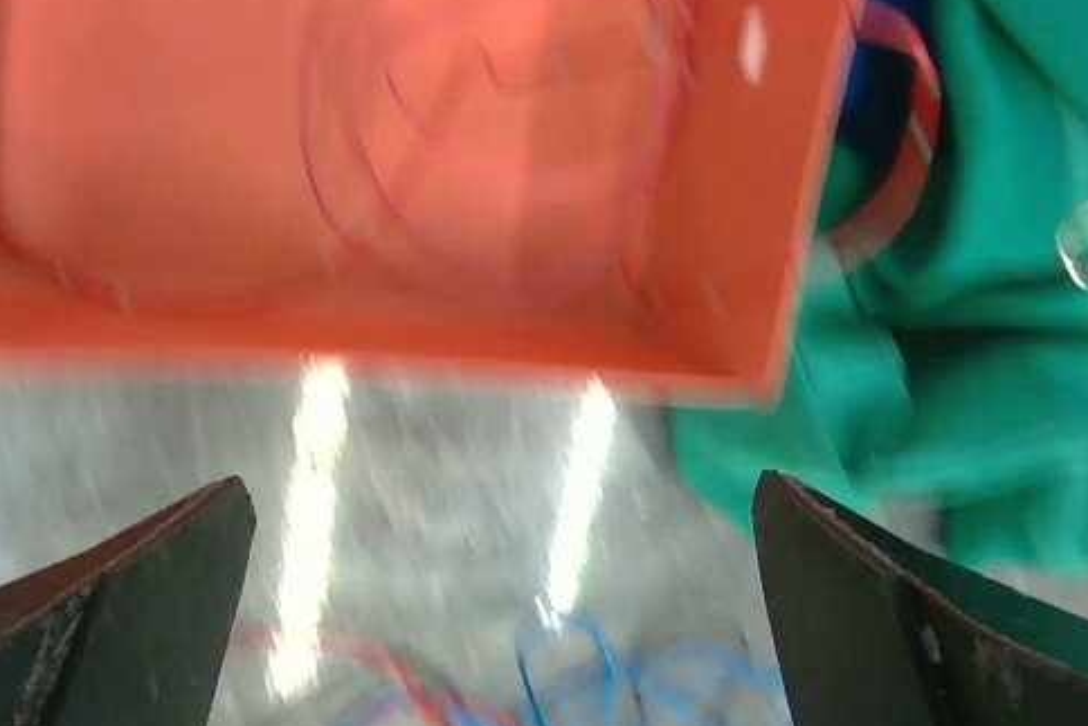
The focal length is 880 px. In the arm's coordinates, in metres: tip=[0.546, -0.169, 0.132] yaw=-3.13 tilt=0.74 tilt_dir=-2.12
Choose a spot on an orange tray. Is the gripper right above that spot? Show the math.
Orange tray: at (468, 104)
Where the gripper would land: (330, 355)
Offset right in the image ~ 0.042 m
Offset up in the image ~ 0.068 m
Image right, in the arm's axes = (cos(yaw), sin(yaw)) = (cos(-3.13), sin(-3.13)) = (-1.000, -0.012)
Image up, in the arm's axes = (-sin(yaw), cos(yaw)) = (0.012, -1.000)
Move = offset right * image right + offset up * image up = 0.042 * (-1.000, -0.012) + 0.068 * (0.012, -1.000) = (-0.041, -0.069) m
New position = tip + move = (0.546, -0.169) + (-0.041, -0.069) = (0.505, -0.238) m
Length of the move = sqrt((-0.041)**2 + (-0.069)**2) = 0.080 m
Lined up (within 0.02 m)? 0.080 >= 0.02, so no
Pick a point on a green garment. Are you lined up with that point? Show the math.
Green garment: at (1008, 396)
Where the gripper would land: (330, 355)
Offset right in the image ~ 0.169 m
Offset up in the image ~ -0.012 m
Image right, in the arm's axes = (cos(yaw), sin(yaw)) = (cos(-3.13), sin(-3.13)) = (-1.000, -0.012)
Image up, in the arm's axes = (-sin(yaw), cos(yaw)) = (0.012, -1.000)
Move = offset right * image right + offset up * image up = 0.169 * (-1.000, -0.012) + (-0.012) * (0.012, -1.000) = (-0.169, 0.010) m
New position = tip + move = (0.546, -0.169) + (-0.169, 0.010) = (0.377, -0.159) m
Length of the move = sqrt((-0.169)**2 + 0.010**2) = 0.169 m
Lined up (within 0.02 m)? 0.169 >= 0.02, so no
